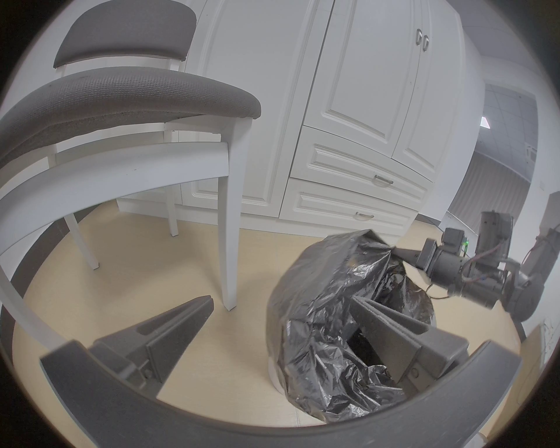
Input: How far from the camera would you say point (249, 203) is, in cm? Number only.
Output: 57.9
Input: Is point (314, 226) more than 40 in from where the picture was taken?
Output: Nope.
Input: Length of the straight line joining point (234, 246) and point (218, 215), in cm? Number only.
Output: 6.0
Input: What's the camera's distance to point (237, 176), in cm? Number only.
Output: 17.8
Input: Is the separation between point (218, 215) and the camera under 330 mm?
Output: Yep.
